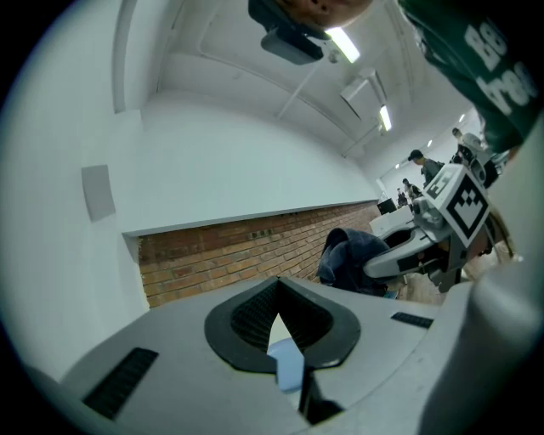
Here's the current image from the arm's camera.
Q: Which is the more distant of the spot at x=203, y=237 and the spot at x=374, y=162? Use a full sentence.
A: Ranking the spot at x=203, y=237 and the spot at x=374, y=162 by depth, the farther comes out as the spot at x=374, y=162.
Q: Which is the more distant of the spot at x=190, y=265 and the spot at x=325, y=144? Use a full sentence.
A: Ranking the spot at x=190, y=265 and the spot at x=325, y=144 by depth, the farther comes out as the spot at x=325, y=144.
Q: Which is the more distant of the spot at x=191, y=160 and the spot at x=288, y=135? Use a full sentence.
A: Ranking the spot at x=191, y=160 and the spot at x=288, y=135 by depth, the farther comes out as the spot at x=288, y=135.
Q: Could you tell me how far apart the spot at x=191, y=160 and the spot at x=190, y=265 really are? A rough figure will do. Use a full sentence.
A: Going straight from the spot at x=191, y=160 to the spot at x=190, y=265 covers 28 in.
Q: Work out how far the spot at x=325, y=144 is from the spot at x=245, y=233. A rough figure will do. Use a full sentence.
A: The direct distance between the spot at x=325, y=144 and the spot at x=245, y=233 works out to 126 in.
